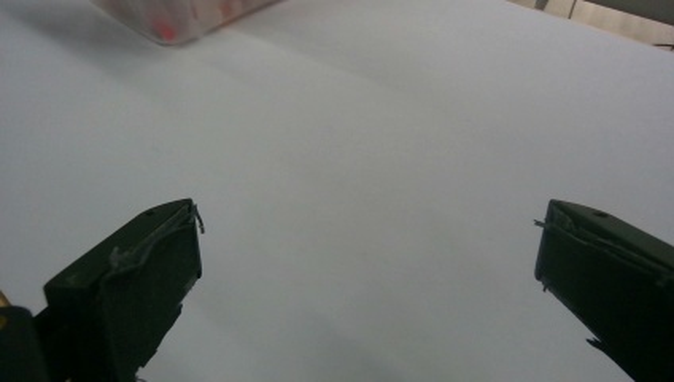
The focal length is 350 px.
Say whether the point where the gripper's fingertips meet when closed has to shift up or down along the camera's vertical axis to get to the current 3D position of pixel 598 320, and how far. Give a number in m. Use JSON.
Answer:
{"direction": "down", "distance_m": 0.020}

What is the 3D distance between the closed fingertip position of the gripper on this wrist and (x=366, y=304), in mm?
76

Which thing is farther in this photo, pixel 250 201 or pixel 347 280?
pixel 250 201

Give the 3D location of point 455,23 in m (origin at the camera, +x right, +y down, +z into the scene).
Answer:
(0.125, -0.176, 0.361)

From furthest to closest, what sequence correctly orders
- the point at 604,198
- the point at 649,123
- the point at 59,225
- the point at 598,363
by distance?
the point at 649,123
the point at 604,198
the point at 59,225
the point at 598,363

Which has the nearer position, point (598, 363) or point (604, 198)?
point (598, 363)

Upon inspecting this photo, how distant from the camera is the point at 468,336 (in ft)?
0.534

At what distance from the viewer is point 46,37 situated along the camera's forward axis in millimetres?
301

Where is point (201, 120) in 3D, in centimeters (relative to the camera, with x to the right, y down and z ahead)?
(-9.7, -5.0, 24.7)

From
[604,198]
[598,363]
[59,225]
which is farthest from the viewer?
[604,198]

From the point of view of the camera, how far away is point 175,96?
0.858 ft

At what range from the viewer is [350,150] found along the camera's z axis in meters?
0.235

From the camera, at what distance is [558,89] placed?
0.293m

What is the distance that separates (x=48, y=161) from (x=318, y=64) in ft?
0.678

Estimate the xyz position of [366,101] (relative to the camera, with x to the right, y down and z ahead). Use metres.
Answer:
(0.023, -0.070, 0.270)

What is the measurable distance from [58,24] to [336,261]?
345 mm

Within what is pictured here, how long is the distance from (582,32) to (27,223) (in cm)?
50.2

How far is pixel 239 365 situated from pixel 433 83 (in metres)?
0.250

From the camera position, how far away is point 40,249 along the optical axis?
18.1 centimetres

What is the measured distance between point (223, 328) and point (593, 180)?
24.7 centimetres

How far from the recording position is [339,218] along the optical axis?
199mm

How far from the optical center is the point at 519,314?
0.563ft

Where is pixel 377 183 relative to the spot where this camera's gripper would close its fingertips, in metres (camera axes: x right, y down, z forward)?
(0.017, -0.011, 0.105)

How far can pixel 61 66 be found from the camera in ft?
0.910

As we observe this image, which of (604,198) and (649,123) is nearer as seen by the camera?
(604,198)

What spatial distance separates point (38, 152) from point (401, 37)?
30.5 centimetres

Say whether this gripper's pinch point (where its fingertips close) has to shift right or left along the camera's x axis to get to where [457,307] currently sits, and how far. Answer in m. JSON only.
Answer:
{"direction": "right", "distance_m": 0.051}
